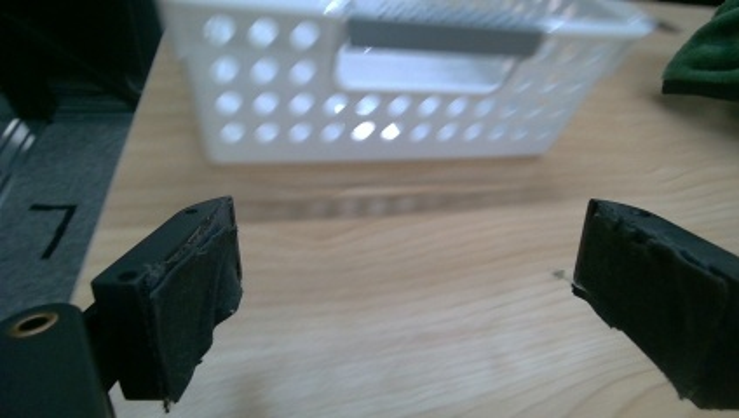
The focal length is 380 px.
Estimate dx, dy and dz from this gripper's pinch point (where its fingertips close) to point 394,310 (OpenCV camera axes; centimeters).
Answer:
(0.0, 3.2, 3.3)

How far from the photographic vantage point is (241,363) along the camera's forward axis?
0.410ft

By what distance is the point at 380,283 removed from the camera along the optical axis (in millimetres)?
154

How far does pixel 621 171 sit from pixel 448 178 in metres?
0.118

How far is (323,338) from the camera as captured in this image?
135 mm

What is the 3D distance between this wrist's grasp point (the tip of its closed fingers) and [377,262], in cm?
5.0

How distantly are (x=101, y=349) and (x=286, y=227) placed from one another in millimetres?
106

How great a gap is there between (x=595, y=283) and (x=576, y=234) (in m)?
0.114

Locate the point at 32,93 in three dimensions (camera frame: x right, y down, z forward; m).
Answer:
(-0.892, -0.308, 0.993)

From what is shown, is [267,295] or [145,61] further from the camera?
[145,61]

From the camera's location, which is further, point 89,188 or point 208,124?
point 89,188

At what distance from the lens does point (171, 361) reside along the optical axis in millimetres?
65

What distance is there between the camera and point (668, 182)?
235 millimetres

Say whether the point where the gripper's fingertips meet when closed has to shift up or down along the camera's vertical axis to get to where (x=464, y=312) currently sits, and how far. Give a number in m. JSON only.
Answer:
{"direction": "down", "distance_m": 0.034}

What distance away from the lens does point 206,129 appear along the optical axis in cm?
16.7

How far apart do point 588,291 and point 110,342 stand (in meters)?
0.101

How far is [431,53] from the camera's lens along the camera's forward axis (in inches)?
5.81

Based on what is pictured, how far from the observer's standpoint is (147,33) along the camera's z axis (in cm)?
107.5

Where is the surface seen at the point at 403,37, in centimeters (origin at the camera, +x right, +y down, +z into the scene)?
(1.3, -6.4, 14.1)

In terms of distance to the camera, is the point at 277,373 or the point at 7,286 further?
the point at 7,286

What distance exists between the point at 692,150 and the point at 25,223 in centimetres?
115.0

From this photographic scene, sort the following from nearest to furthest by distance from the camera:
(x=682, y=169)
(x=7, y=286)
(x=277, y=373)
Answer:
(x=277, y=373) → (x=682, y=169) → (x=7, y=286)

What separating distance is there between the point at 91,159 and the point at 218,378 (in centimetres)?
112.3

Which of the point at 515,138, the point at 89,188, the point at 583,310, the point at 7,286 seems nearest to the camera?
the point at 583,310

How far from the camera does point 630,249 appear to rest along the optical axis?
0.078 metres

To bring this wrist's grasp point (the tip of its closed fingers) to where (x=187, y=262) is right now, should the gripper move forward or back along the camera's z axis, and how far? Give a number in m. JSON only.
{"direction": "back", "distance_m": 0.045}

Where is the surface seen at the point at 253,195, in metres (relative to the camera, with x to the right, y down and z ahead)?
(-0.054, -0.006, 0.175)
